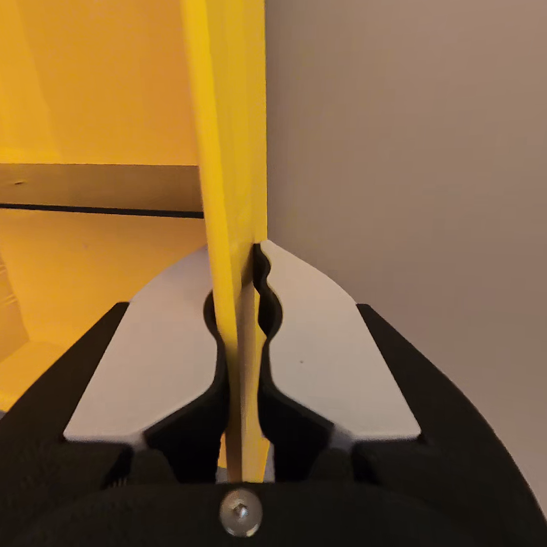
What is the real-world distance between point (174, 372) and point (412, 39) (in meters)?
0.159

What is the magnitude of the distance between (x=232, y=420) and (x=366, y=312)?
5.5cm

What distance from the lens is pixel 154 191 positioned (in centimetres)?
13.4

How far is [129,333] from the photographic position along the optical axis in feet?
0.275

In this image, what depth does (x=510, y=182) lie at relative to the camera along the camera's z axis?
158 millimetres

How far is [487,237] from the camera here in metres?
0.168

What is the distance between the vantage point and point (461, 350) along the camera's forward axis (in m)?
0.191

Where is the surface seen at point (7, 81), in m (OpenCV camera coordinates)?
(-0.130, -0.093, 0.161)

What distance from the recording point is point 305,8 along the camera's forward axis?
155mm

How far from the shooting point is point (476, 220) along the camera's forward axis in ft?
0.547

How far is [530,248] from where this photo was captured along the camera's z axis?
16.5cm

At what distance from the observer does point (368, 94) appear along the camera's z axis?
6.32 inches

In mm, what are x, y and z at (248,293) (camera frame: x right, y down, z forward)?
(-9, 6, 118)

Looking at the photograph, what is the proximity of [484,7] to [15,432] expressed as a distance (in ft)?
0.646

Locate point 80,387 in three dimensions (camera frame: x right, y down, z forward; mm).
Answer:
(-40, 23, 70)

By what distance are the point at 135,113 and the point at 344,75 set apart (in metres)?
0.096

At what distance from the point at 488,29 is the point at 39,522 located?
0.641 ft
